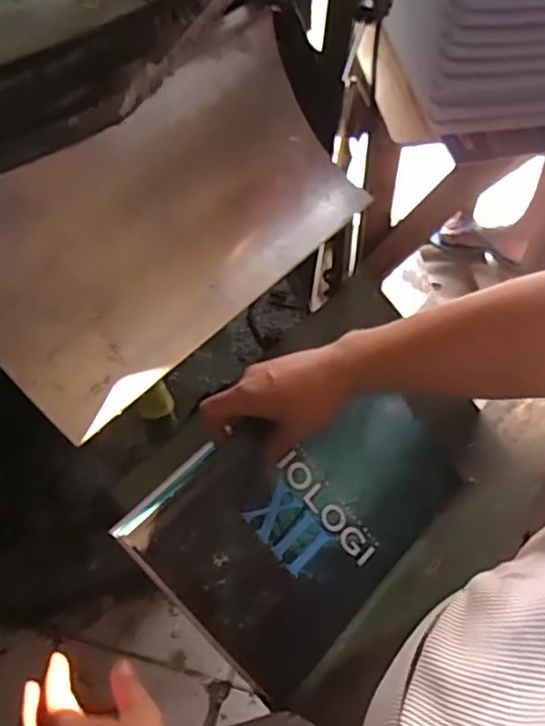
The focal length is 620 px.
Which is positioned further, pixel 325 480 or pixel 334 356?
pixel 325 480

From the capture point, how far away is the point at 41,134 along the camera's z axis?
1.397 feet

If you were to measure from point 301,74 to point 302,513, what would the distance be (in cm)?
83.3

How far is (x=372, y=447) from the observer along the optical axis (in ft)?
2.081

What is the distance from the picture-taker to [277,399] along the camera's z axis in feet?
1.760

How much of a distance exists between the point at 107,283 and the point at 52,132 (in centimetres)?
19.7

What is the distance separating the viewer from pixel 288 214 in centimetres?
70.3

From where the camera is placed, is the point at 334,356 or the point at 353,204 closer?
the point at 334,356

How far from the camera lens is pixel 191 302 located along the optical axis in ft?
2.125

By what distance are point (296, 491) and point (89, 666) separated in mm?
601

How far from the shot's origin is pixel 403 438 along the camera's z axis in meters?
0.644

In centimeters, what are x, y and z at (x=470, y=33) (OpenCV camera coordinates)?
(21.9, -36.2, 71.8)

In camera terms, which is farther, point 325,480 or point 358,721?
point 325,480

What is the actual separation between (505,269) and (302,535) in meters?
1.047

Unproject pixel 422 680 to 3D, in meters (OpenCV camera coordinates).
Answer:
(0.078, 0.166, 0.314)

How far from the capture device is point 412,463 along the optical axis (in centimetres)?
64.5

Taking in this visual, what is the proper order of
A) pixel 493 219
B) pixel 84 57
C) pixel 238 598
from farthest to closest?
pixel 493 219, pixel 238 598, pixel 84 57

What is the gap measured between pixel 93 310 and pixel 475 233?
1.053 m

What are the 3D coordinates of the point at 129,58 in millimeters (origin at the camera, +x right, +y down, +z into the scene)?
(-96, -203, 433)

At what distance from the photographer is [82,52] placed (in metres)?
0.404

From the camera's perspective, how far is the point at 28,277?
569mm

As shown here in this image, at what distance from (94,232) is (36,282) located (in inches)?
3.12

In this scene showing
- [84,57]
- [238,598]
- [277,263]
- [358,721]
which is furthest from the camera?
[277,263]
